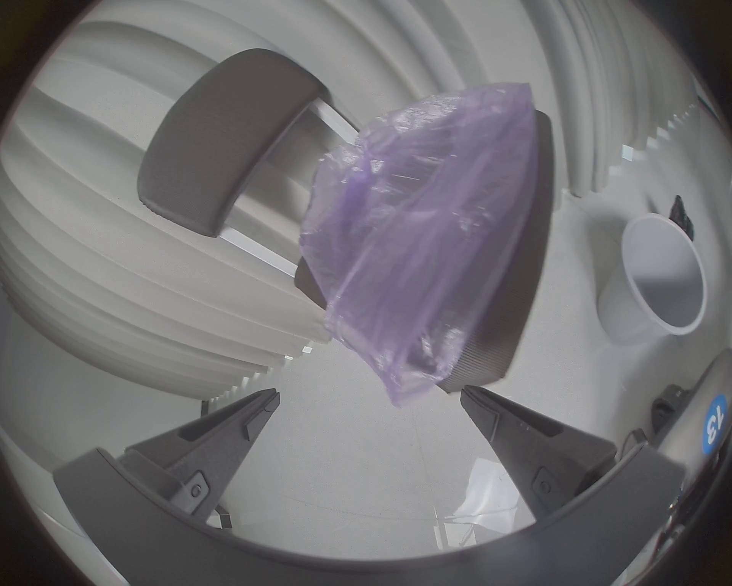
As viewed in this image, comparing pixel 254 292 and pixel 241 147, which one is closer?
pixel 241 147

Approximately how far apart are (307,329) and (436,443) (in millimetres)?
611

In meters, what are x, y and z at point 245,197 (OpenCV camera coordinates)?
(-0.274, -0.219, 0.380)

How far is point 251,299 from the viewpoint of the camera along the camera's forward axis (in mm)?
598

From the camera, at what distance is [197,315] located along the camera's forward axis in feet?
1.893

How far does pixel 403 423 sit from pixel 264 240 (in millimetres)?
672

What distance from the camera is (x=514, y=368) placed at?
425mm

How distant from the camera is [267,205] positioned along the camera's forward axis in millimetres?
413

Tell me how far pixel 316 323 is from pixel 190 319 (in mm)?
498

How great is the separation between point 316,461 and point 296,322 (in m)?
0.607

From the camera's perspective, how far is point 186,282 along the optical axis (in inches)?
17.85

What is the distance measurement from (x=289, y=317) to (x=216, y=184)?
0.537 metres

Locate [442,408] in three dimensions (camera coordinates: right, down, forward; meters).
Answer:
(0.222, 0.332, 0.498)

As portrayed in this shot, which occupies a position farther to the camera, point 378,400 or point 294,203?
point 378,400

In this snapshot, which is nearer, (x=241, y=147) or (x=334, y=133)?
(x=241, y=147)

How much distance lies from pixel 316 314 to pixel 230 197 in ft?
1.808

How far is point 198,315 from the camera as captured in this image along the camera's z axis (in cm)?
58.0

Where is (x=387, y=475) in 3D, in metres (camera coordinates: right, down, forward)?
(0.071, 0.585, 0.492)

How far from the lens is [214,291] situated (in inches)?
20.18

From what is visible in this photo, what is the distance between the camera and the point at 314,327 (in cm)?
79.3

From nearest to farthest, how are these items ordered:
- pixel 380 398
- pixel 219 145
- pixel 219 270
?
pixel 219 145, pixel 219 270, pixel 380 398

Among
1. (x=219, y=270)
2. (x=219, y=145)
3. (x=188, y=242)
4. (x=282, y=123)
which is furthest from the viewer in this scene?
(x=219, y=270)

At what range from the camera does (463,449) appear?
41.1cm
